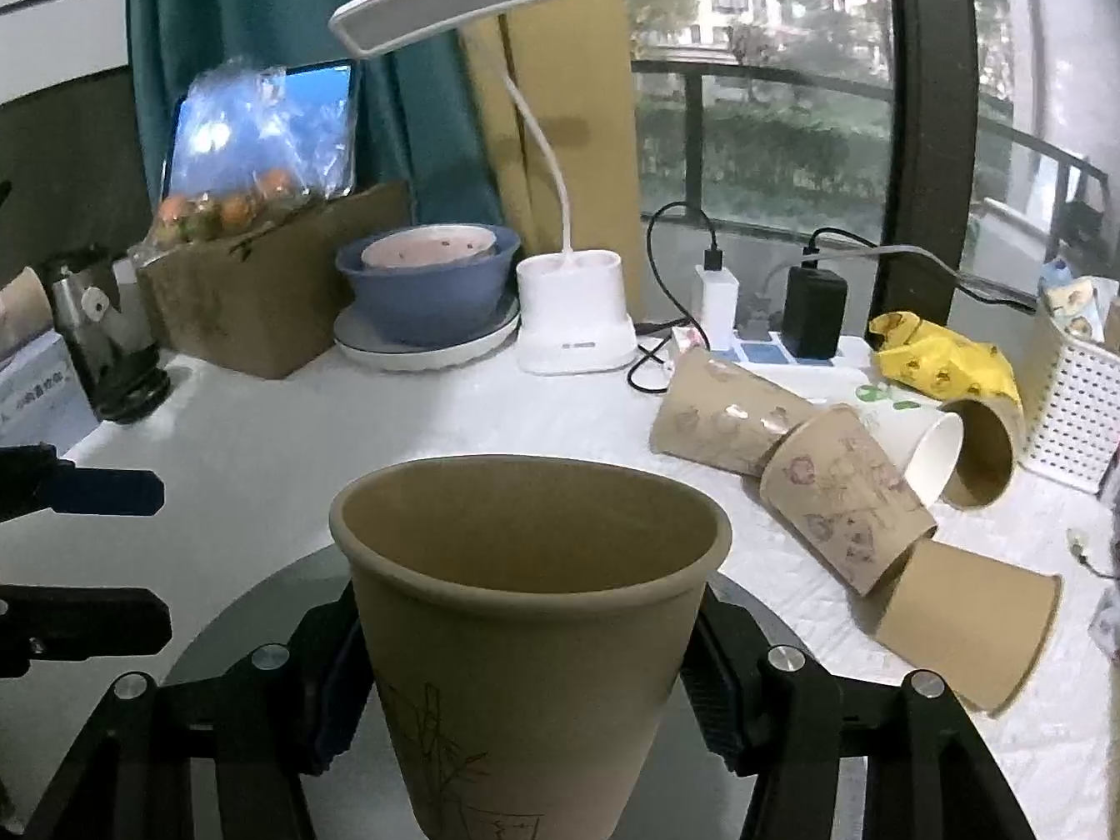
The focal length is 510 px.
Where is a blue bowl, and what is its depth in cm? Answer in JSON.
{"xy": [426, 286], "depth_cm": 38.1}
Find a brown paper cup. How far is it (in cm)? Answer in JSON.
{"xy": [530, 652], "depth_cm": 5.9}
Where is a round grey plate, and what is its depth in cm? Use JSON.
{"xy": [217, 644], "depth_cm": 20.5}
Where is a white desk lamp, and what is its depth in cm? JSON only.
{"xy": [576, 319], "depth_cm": 42.7}
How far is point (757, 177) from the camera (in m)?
0.446
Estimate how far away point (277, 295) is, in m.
0.396
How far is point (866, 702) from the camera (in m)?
0.063
